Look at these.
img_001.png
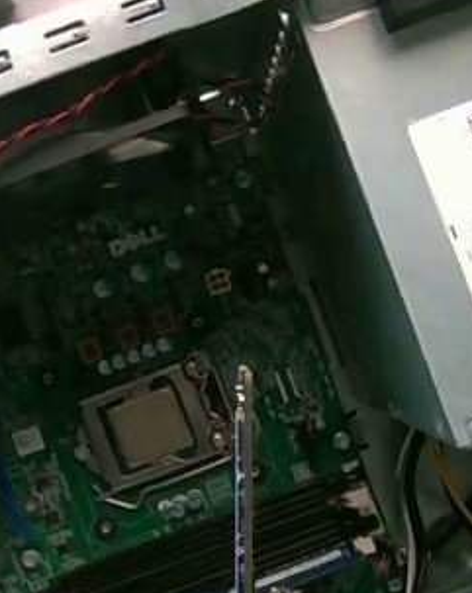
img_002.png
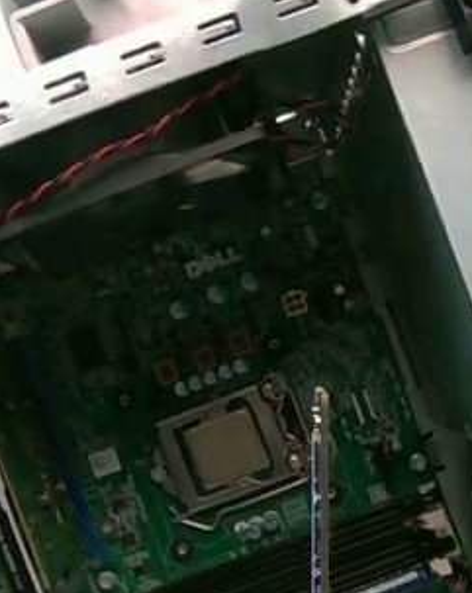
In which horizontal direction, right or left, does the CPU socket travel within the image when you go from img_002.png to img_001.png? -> Left.
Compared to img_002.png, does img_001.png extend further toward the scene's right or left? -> Right.
